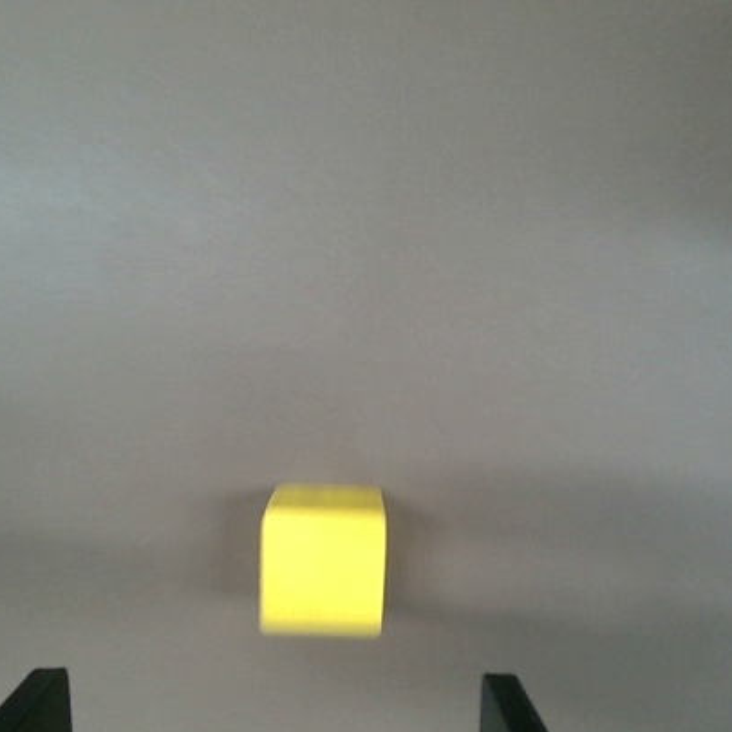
To grab the block, do I steer left or right?
Options: right | left
Answer: right
What's the camera depth reading for the block?
Options: 27.9 centimetres | 11.3 centimetres | 17.8 centimetres | 43.7 centimetres
Answer: 27.9 centimetres
